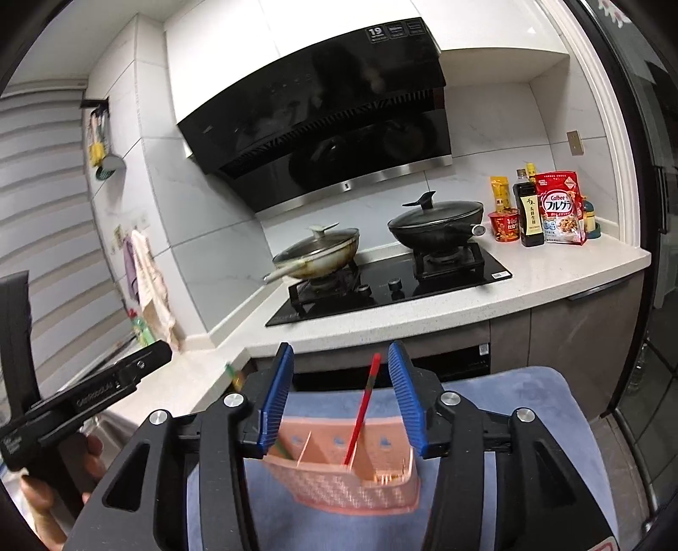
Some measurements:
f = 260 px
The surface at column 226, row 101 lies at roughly 0.643 meters from the camera.
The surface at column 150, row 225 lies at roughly 0.668 meters from the camera.
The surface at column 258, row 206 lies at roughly 1.099 meters from the camera.
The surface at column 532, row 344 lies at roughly 0.558 meters from the camera.
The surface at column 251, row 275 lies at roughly 1.073 meters from the camera.
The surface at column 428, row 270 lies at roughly 0.804 meters from the camera.
